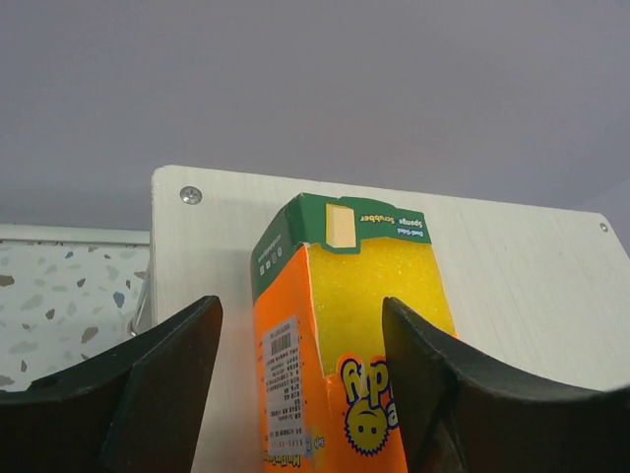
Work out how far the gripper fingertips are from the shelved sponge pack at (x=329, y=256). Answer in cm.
The shelved sponge pack at (x=329, y=256) is 2.1 cm away.
